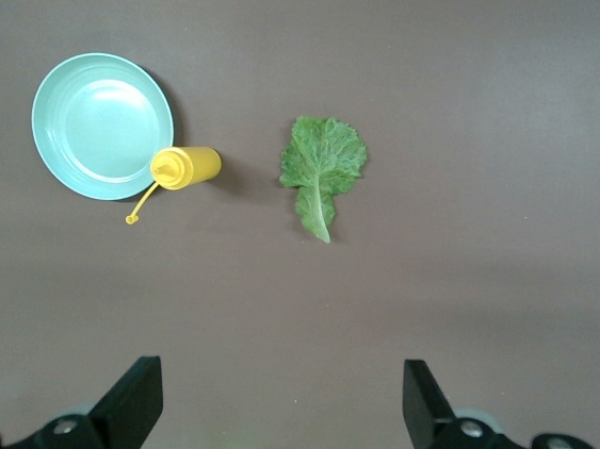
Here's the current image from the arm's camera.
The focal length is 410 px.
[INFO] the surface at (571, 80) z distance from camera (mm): 539
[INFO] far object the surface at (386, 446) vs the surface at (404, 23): surface at (386, 446)
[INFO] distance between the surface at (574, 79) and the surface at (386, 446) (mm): 619
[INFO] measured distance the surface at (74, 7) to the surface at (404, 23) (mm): 452
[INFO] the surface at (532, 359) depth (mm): 621
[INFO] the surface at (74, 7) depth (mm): 568
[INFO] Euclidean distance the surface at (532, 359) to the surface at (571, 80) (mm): 412
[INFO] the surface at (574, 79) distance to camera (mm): 539
